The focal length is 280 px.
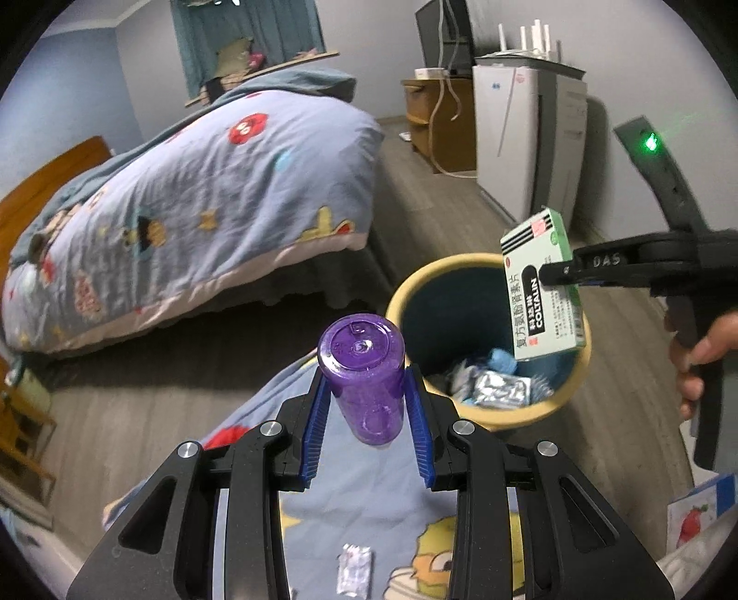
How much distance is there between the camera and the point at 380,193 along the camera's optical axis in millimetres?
1227

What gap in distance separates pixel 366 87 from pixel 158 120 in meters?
2.32

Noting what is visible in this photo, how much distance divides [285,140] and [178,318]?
1.632 ft

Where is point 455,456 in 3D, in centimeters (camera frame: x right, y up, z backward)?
(2.4, -4.2, -6.8)

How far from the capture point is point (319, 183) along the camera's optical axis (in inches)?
13.22

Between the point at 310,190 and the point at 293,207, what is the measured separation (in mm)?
32

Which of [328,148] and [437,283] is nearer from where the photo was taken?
[328,148]

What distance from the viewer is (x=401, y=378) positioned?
104 millimetres

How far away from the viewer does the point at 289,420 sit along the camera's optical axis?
0.271ft

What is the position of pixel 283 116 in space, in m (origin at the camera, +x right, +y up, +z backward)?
(-0.139, 0.308, -0.374)

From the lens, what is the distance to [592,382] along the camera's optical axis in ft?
1.53

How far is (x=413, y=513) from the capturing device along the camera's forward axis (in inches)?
8.31

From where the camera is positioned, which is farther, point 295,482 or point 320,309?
point 320,309

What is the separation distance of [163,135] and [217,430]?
77.1 cm

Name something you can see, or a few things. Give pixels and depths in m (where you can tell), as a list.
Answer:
- white appliance [526,129]: 0.597 m
- purple bottle [365,369]: 0.094 m
- blue patterned duvet [185,184]: 0.408 m
- foil wrapper [353,570]
- blue cartoon blanket [369,531]: 0.206 m
- box [542,288]: 0.214 m

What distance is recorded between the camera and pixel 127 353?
74.7 cm

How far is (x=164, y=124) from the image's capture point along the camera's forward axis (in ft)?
6.64

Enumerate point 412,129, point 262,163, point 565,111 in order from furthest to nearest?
point 412,129 → point 565,111 → point 262,163
